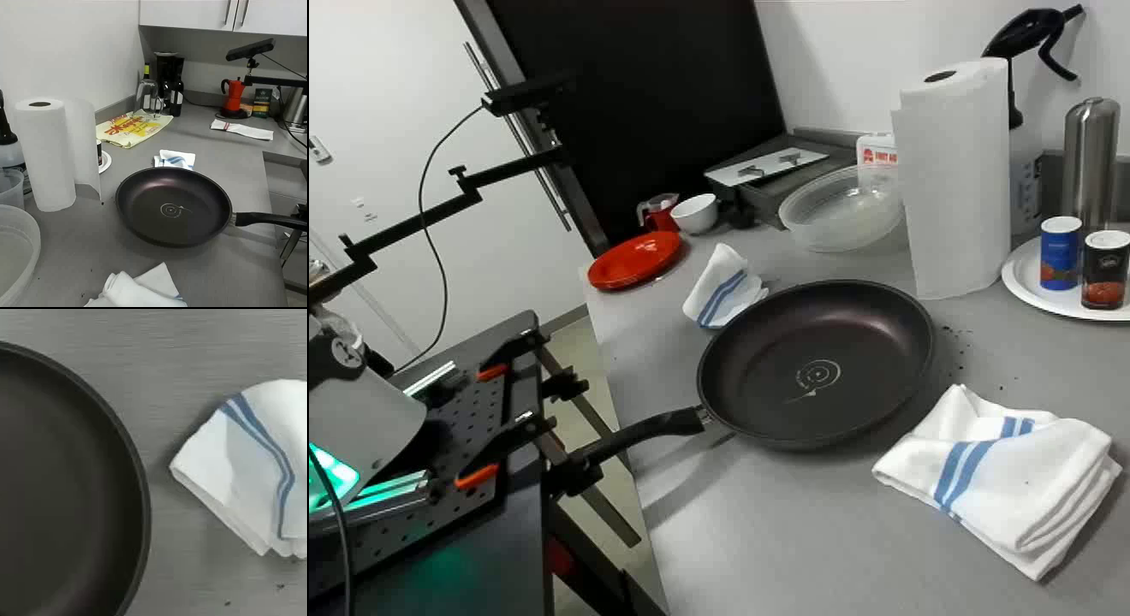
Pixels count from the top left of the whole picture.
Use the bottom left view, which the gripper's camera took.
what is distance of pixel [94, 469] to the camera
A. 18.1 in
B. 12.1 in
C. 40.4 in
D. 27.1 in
D

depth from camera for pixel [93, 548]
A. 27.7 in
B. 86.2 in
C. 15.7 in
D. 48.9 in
A

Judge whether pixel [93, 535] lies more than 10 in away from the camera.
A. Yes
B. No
A

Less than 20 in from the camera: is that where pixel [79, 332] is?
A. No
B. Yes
A

